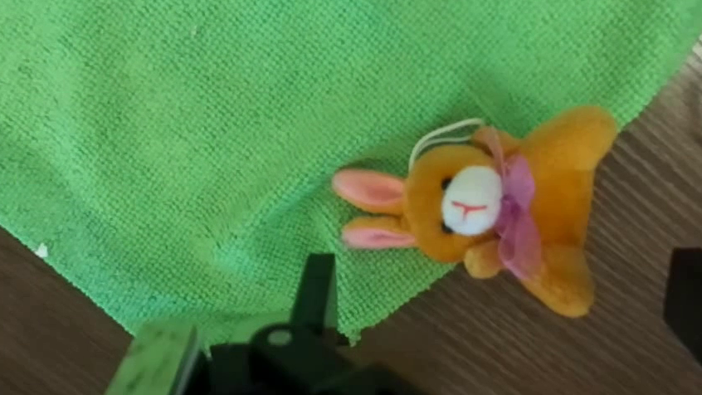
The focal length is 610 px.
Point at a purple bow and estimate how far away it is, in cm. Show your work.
Position in the image: (518, 229)
Edges: (510, 158), (522, 278)
Apparent size = sqrt((522 - 510)**2 + (278 - 158)**2) = 121 px
Actual size ~ 3.5 cm
Depth = focal length * actual size / apparent size = 610 * 3.5 / 121 = 17.6 cm
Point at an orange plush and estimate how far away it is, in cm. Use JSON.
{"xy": [488, 207], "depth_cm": 17.4}
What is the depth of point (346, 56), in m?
0.203
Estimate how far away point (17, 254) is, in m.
0.230
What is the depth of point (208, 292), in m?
0.222
